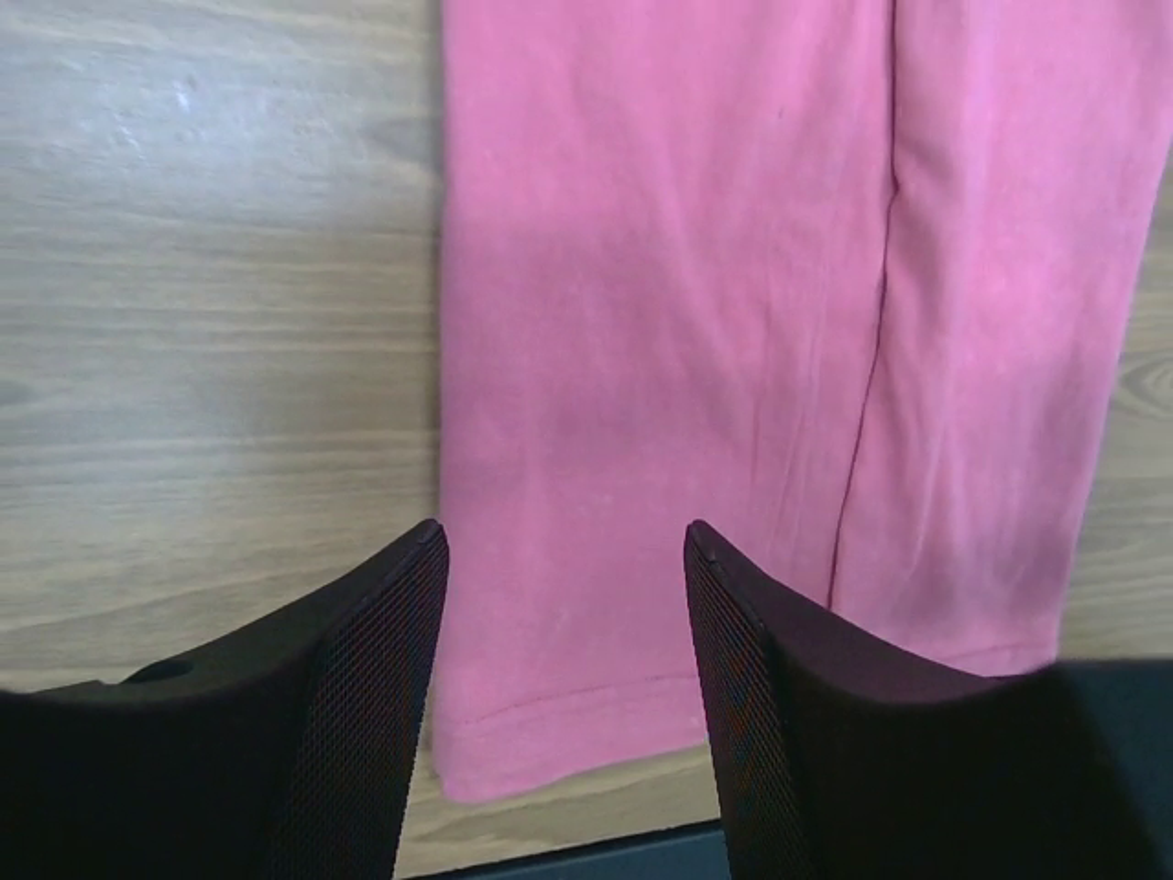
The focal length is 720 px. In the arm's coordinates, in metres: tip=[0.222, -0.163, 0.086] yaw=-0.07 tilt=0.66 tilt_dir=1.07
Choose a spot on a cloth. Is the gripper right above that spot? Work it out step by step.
Cloth: pixel (792, 261)
Going straight down, the gripper lands at: (495, 447)
Offset right in the image ~ 0.097 m
Offset up in the image ~ 0.053 m
Image right, in the arm's axes = (cos(yaw), sin(yaw)) = (cos(-0.07), sin(-0.07)) = (0.998, -0.070)
Image up, in the arm's axes = (-sin(yaw), cos(yaw)) = (0.070, 0.998)
Move = offset right * image right + offset up * image up = 0.097 * (0.998, -0.070) + 0.053 * (0.070, 0.998) = (0.101, 0.046) m
Target = tip + move = (0.222, -0.163) + (0.101, 0.046) = (0.323, -0.117) m
Length of the move = sqrt(0.101**2 + 0.046**2) = 0.111 m
Lined up (within 0.02 m)? 0.111 >= 0.02, so no
